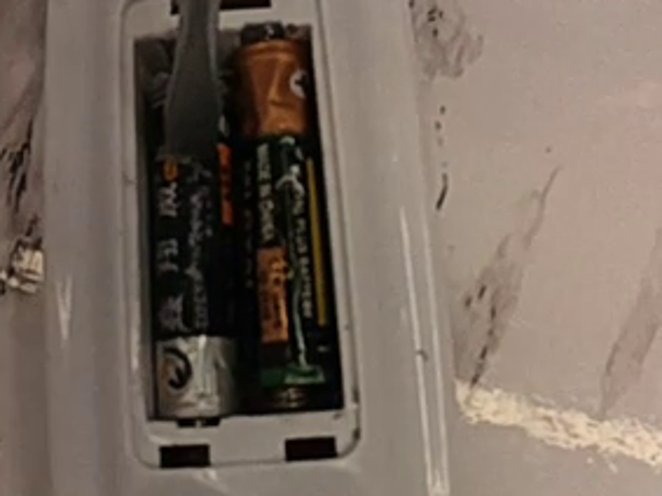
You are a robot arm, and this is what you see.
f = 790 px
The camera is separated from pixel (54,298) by 89 millimetres.
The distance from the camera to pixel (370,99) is 93 millimetres.
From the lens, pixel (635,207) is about 109 millimetres away.
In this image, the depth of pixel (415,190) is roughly 93 millimetres.
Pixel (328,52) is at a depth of 93 millimetres.
